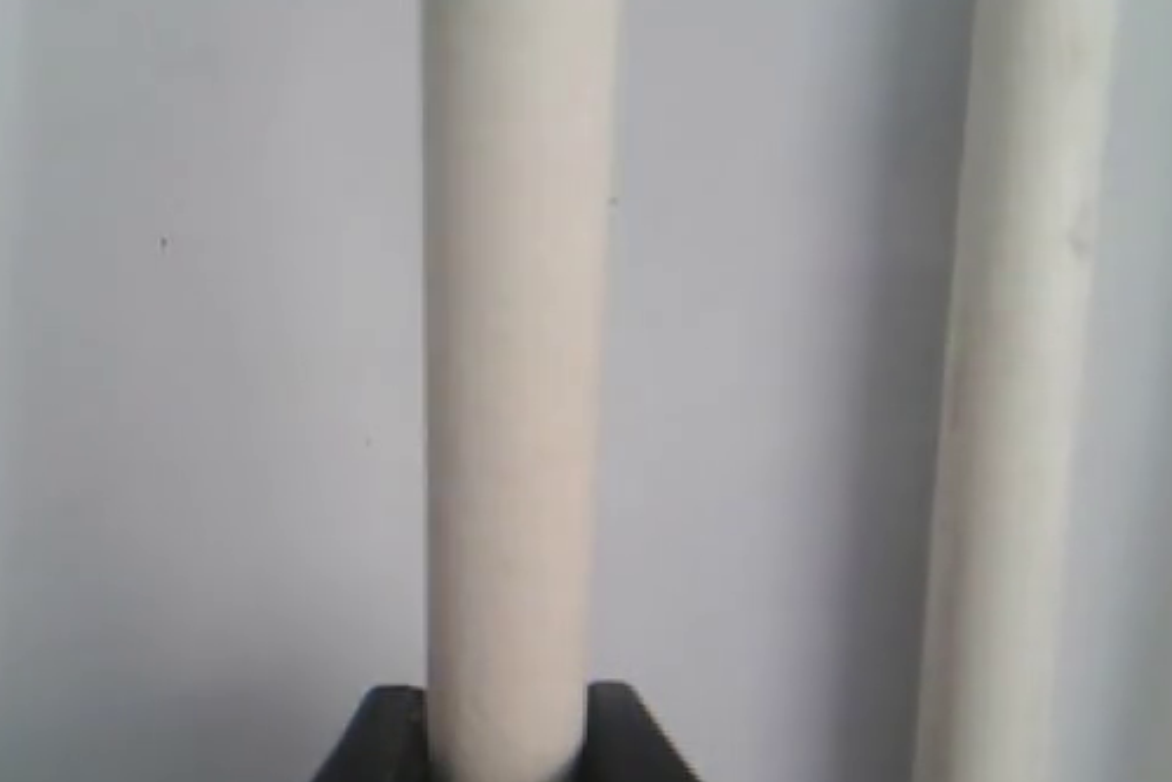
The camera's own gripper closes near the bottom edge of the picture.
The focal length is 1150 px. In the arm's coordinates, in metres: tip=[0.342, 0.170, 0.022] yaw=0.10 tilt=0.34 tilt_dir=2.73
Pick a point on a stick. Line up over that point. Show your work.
Stick: pixel (513, 360)
Spot straight below the gripper: (505, 776)
Gap right in the picture ≈ 0.007 m
Gap up in the picture ≈ 0.046 m
Picture right, in the arm's axes = (cos(yaw), sin(yaw)) = (cos(0.10), sin(0.10)) = (0.995, 0.100)
Picture up, in the arm's axes = (-sin(yaw), cos(yaw)) = (-0.100, 0.995)
Move = gap right × picture right + gap up × picture up = 0.007 × (0.995, 0.100) + 0.046 × (-0.100, 0.995) = (0.002, 0.046) m
Target = tip + move = (0.342, 0.170) + (0.002, 0.046) = (0.344, 0.216) m
Length of the move = √(0.002² + 0.046²) = 0.046 m
Lined up already (within 0.02 m)? 0.046 ≥ 0.02, so no
